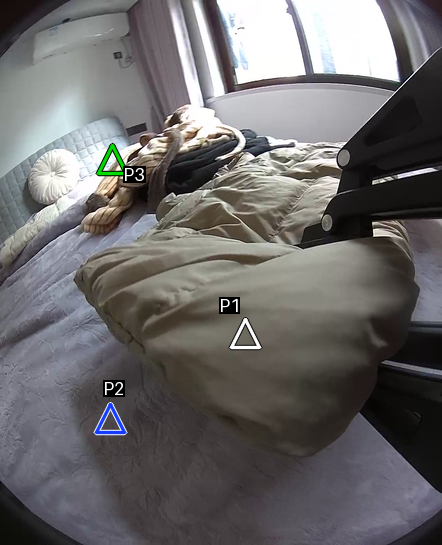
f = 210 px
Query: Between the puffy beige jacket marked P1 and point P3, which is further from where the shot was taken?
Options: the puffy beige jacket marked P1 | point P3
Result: point P3
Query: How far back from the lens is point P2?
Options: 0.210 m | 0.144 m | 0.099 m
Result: 0.144 m
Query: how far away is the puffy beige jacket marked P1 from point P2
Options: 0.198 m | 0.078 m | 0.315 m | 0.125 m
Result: 0.198 m
